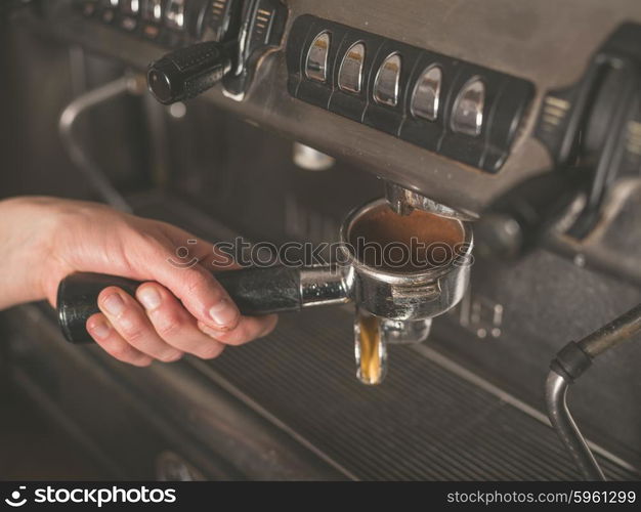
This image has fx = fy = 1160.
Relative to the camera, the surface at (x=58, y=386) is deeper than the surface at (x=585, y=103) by 14.6 in.
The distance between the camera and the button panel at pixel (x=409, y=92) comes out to 21.7 in.
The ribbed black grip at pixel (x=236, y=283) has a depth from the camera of 25.2 in.
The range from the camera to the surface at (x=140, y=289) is 25.6 in.
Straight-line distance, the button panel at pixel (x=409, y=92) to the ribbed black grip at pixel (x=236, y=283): 6.2 in.
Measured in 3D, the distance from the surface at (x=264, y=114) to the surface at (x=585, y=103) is 7.4 in.
